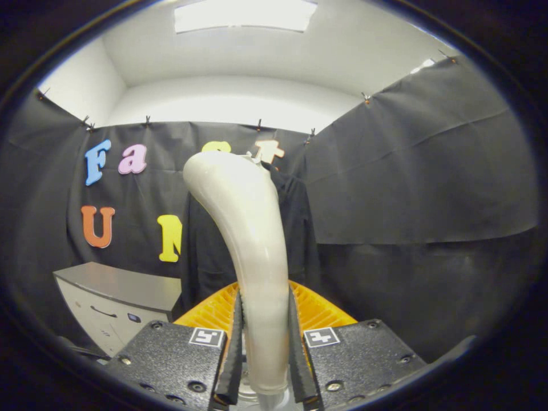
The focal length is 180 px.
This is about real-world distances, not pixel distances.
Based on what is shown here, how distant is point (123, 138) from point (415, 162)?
1460mm

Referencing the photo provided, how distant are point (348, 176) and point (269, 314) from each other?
802mm

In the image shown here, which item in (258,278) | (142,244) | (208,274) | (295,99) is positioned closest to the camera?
(258,278)

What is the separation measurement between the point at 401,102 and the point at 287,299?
2.615 feet

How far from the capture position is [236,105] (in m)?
1.181

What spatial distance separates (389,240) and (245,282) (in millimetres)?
619

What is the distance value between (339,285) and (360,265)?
0.180 m

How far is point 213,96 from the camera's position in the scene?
1.128 meters

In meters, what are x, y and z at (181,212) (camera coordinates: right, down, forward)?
(-0.496, 0.039, 0.898)

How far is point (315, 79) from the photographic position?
1372 millimetres

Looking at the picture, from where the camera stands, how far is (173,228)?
88.2cm

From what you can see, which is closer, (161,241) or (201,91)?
(161,241)

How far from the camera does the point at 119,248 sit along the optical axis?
73.7 centimetres

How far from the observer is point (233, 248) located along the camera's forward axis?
0.118 m

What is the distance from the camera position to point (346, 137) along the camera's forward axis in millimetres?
798

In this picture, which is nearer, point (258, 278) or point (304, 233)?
point (258, 278)

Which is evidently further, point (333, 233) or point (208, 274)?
point (333, 233)

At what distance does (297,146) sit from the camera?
1.151 metres

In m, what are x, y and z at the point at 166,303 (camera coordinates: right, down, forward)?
(-0.346, 0.364, 0.436)

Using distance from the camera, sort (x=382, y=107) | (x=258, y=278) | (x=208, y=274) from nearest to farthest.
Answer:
(x=258, y=278) < (x=208, y=274) < (x=382, y=107)

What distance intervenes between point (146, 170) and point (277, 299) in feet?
3.491

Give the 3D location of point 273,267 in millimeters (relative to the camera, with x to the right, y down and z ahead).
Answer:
(0, 46, 113)

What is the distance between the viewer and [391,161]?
0.552 meters
